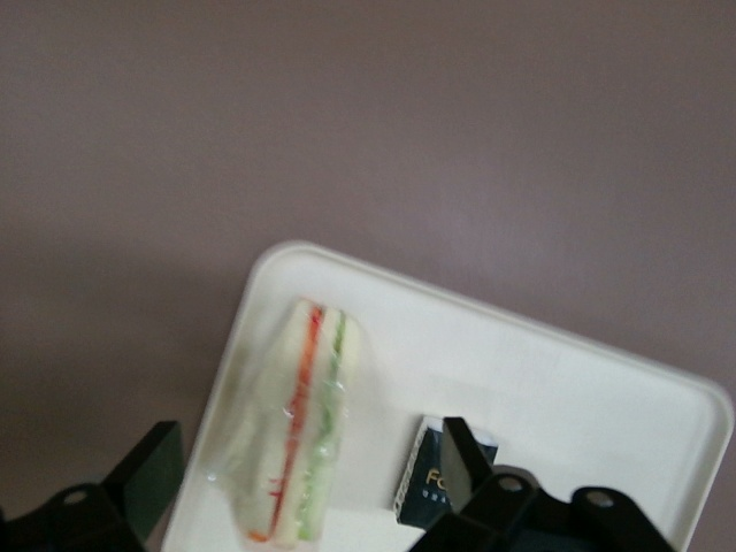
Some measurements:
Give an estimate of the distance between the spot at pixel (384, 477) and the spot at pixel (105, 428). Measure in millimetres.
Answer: ~204 millimeters
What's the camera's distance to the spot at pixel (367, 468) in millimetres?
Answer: ~328 millimeters
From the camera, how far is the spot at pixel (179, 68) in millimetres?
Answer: ~305 millimeters
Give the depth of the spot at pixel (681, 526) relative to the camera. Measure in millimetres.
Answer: ~349 millimeters
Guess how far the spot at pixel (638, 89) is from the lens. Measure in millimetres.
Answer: ~329 millimeters
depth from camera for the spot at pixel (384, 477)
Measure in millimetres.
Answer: ~330 millimeters
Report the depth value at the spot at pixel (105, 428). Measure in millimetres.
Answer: ~315 millimeters
